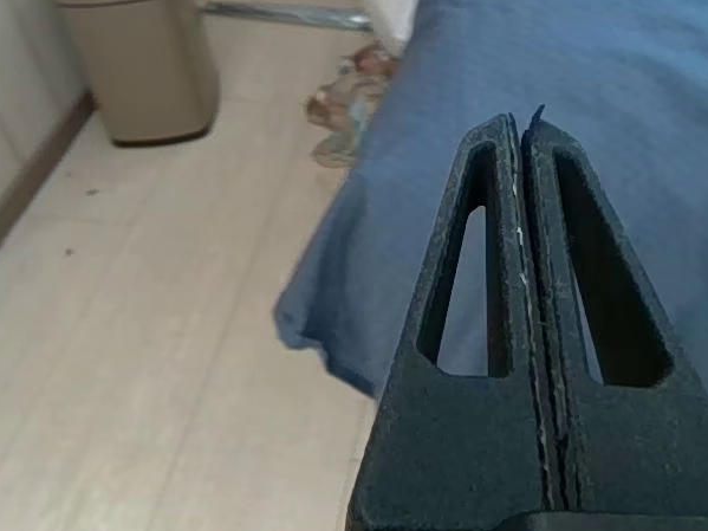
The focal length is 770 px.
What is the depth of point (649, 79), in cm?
39.6
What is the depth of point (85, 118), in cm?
121.0
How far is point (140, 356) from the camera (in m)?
0.922
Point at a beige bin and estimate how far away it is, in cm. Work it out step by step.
Pixel: (131, 19)
Opposite edges: (80, 48), (200, 17)
Size in the image = √((200 − 80)² + (48 − 17)²) = 124 px
Actual size ≈ 16.7 cm
Depth = focal length × actual size / size in the image = 770 × 16.7 / 124 = 103.7 cm
